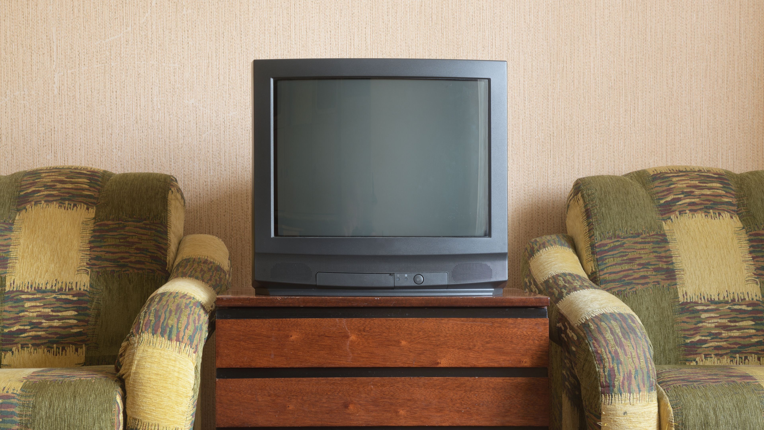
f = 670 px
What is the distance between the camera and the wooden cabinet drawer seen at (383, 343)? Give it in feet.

Approximately 5.1 ft

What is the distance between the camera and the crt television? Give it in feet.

Approximately 5.5 ft

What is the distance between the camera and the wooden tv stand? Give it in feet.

Approximately 5.1 ft

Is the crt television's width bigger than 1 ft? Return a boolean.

True

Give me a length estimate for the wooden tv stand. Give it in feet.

Approximately 2.5 ft

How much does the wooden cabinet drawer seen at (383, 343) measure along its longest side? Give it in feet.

Approximately 2.5 ft

